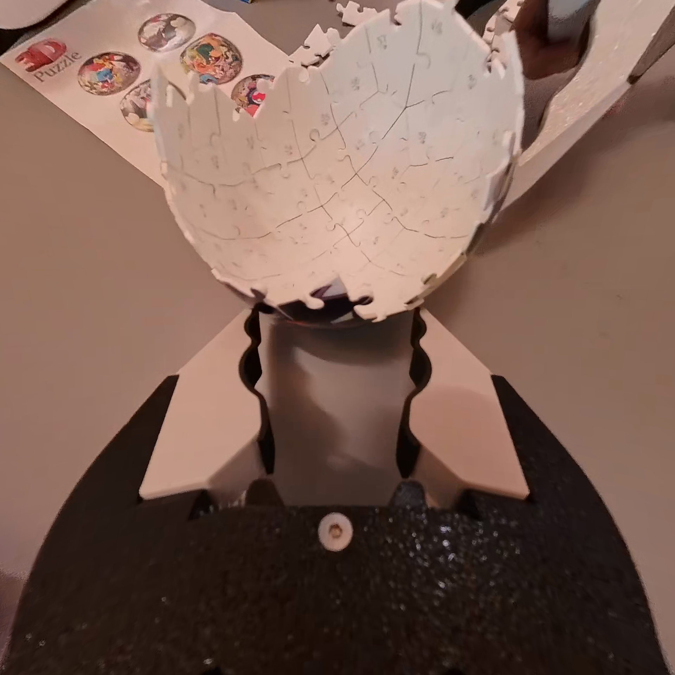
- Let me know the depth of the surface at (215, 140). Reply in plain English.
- Along the camera's viewing axis, the surface at (215, 140) is 11.9 cm out.
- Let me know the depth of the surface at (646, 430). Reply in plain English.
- Along the camera's viewing axis, the surface at (646, 430) is 16.5 cm out.
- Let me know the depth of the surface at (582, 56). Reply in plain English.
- Along the camera's viewing axis, the surface at (582, 56) is 12.7 cm out.
